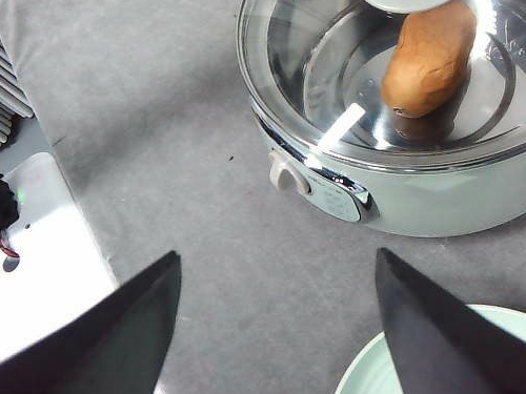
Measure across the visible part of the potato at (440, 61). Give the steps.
Physical size: about 5.2 cm
Endpoints: (396, 45), (466, 71)
Apparent size = sqrt((466 - 396)^2 + (71 - 45)^2) = 75 px
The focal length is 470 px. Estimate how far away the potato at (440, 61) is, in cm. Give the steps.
Depth = focal length * physical size / apparent size = 470 * 5.2 / 75 = 32.6 cm
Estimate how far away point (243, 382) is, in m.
0.362
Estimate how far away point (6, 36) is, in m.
0.636
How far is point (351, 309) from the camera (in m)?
0.363
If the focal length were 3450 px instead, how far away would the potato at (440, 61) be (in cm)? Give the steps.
Depth = focal length * physical size / apparent size = 3450 * 5.2 / 75 = 239.2 cm
